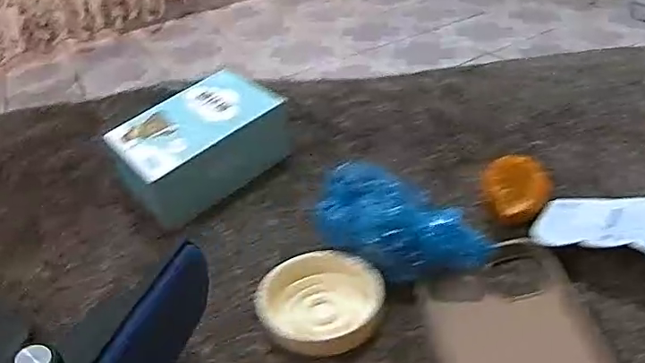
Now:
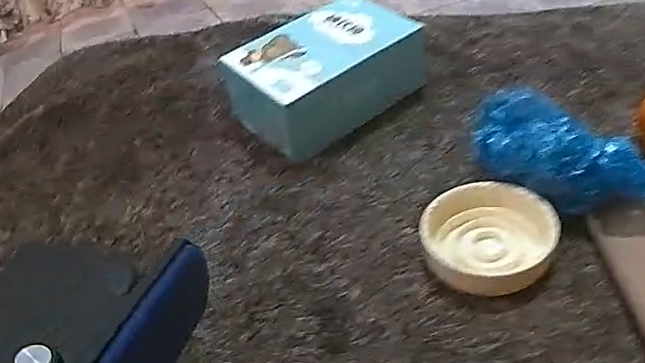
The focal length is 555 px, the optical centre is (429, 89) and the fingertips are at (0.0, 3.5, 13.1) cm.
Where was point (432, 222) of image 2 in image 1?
[272, 289]
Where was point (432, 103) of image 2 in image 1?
[297, 171]
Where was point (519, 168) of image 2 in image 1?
[350, 239]
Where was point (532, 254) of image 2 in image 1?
[358, 320]
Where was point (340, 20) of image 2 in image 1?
[211, 96]
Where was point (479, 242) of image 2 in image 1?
[314, 306]
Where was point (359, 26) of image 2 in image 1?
[226, 103]
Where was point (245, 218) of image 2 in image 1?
[123, 280]
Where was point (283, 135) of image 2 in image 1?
[154, 207]
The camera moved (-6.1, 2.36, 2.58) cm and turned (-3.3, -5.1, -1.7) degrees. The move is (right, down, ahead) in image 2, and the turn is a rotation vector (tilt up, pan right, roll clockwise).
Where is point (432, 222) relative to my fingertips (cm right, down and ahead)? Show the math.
Same point in image 1: (272, 289)
Lens distortion: too large to triangulate
Estimated depth ≈ 24.9 cm
Right of the camera = (x − centre x) × depth / focal length = (432 − 429) × 24.9 / 555 = 0.1 cm
Down from the camera = (y − centre y) × depth / focal length = (222 − 89) × 24.9 / 555 = 6.0 cm
From the fingertips = (right, down, depth) − fingertips = (0.1, 6.0, 24.9) − (0.0, 3.5, 13.1) = (0.1, 2.5, 11.8) cm
Is that point where the fingertips would close? no
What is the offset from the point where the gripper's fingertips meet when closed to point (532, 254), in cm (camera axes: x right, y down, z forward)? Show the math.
Same point in image 1: (358, 320)
Lens distortion: too large to triangulate
Estimated depth ≈ 23.5 cm
Right of the camera ≈ 4.6 cm
Down from the camera ≈ 7.3 cm
From the fingertips = (right, down, depth) − fingertips = (4.6, 7.3, 23.5) − (0.0, 3.5, 13.1) = (4.6, 3.8, 10.4) cm
Is that point where the fingertips would close? no
